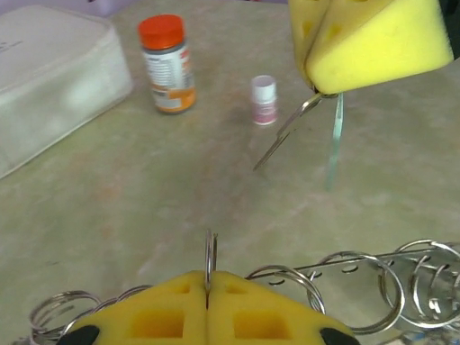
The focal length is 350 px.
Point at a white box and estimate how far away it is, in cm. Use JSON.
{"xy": [10, 85], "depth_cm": 37.2}
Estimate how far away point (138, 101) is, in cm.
48.3
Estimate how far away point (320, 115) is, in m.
0.41
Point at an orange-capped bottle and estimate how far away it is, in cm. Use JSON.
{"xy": [162, 35], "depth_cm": 38.1}
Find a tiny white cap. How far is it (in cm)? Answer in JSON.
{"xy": [264, 94], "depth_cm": 38.6}
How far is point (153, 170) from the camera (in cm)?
37.9
